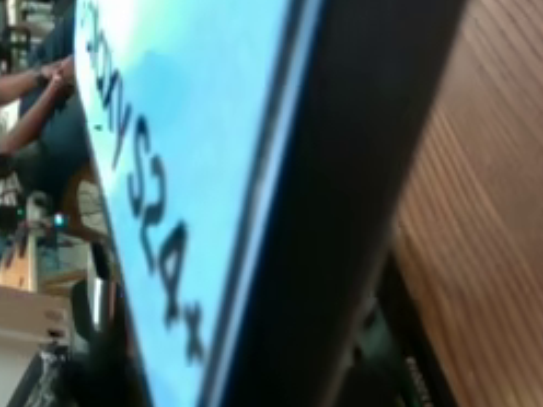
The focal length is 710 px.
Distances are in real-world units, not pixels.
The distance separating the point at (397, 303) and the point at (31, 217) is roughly 149.2 centimeters.
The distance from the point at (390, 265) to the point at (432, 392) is 8.1 centimeters.
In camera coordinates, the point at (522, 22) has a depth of 40.1 centimeters.
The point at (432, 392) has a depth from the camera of 43.0 centimeters.
